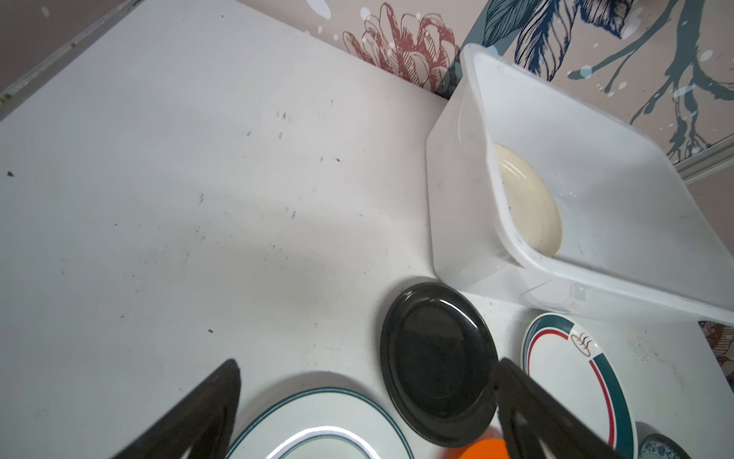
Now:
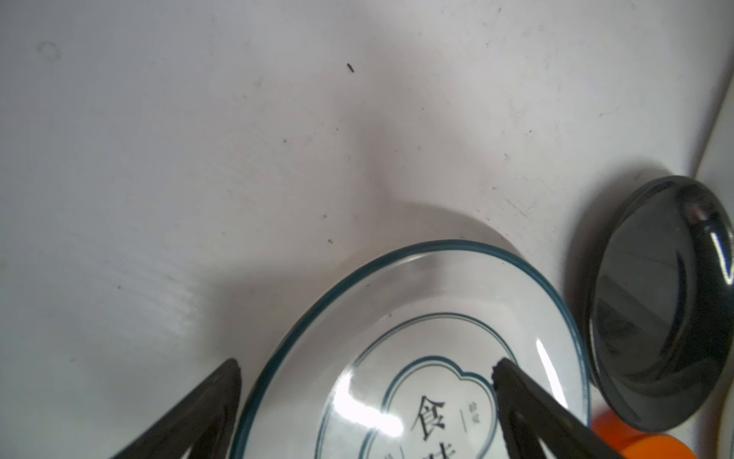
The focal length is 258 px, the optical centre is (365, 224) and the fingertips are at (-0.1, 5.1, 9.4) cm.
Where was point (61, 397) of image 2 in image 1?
out of view
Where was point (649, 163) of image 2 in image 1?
[406, 278]
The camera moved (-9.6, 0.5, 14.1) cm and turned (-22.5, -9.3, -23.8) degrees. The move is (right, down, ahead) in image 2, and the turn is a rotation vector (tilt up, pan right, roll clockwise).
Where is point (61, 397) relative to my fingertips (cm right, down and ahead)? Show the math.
Match in image 1: out of view, so can't triangulate
Depth ≈ 8.9 cm
Right of the camera ≈ -10.5 cm
Down from the camera ≈ 5.6 cm
From the fingertips = (right, down, depth) - fingertips = (-10.5, 5.6, 8.9) - (-0.1, 5.1, 9.4) = (-10.4, 0.5, -0.5) cm
Is that point where the fingertips would close? no
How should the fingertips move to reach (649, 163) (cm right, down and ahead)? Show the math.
Match in image 1: (406, 278)
Lens distortion: small
With the camera's turn undone = (406, 278) rotated by (22.5, 9.3, 23.8) degrees = (444, 199)
Shift in x = 444 - 649 = -205 px
Pixels from centre = 444 - 365 = 79 px
Depth = (focal length * move right - pixels from centre * move ahead) / shift = (258 * (-9.6) - 79 * 14.1) / (-205) = (-2476.8 - 1113.9) / (-205) = -3590.7 / (-205) = 17.5 cm
Right of the camera ≈ 19.4 cm
Down from the camera ≈ -3.8 cm
From the fingertips = (right, down, depth) - fingertips = (19.4, -3.8, 17.5) - (-0.1, 5.1, 9.4) = (19.5, -8.9, 8.1) cm
Is that point where the fingertips would close? no
